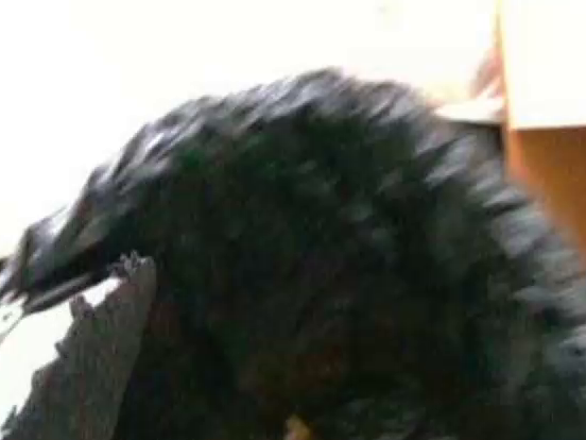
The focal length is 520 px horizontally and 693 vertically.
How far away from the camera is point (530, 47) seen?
55.4 centimetres

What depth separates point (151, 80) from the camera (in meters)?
0.507

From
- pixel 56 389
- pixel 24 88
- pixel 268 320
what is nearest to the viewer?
pixel 56 389

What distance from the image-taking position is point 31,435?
7.9 cm

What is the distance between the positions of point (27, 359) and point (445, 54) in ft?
1.983

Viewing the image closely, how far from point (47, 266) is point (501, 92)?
53.5cm

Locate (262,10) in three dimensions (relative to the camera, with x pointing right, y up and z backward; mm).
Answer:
(-28, 153, -523)

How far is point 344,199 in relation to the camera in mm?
241

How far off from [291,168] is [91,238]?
9.2cm

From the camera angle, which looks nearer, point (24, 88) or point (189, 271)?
point (189, 271)

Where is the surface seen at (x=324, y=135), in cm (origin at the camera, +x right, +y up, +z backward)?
(1.4, 2.7, -22.9)

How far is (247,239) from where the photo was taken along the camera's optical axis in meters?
0.258

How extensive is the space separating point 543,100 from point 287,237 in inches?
16.51

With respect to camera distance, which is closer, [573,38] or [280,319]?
[280,319]

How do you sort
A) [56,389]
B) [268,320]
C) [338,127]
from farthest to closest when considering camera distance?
1. [268,320]
2. [338,127]
3. [56,389]

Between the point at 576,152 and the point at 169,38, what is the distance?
49.3 cm

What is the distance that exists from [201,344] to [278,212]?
0.074 metres

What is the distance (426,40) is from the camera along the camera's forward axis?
0.557 metres

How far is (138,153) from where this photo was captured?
23.9 cm

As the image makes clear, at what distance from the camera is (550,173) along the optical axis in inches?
24.56

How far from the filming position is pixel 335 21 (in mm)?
539

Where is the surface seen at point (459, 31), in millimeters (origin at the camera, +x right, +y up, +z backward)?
(203, 171, -631)

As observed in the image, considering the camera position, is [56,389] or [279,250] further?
[279,250]
